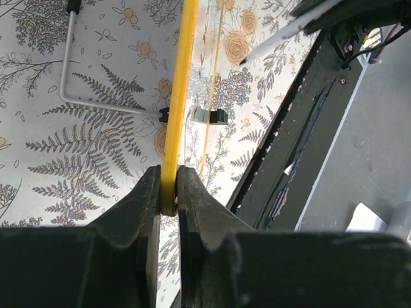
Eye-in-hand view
For the fingertips to be even with the whiteboard @ (184, 65), the arm must advance 2.0 cm.
To line the gripper up with the whiteboard @ (184, 65), it needs to move 0.5 cm to the right.
